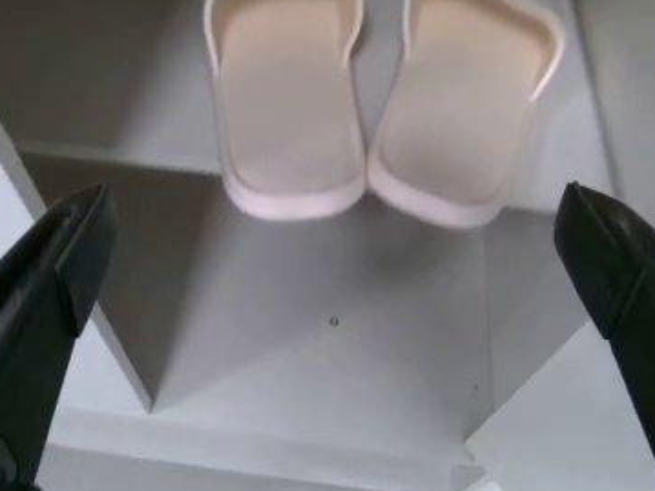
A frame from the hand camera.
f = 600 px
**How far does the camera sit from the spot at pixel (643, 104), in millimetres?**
around 283 mm

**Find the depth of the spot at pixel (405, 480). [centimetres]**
around 49.0 cm

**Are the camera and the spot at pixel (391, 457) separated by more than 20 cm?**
yes

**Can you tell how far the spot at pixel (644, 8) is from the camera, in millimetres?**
around 291 mm

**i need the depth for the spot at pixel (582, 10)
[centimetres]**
around 36.8 cm

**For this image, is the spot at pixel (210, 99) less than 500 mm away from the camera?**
yes

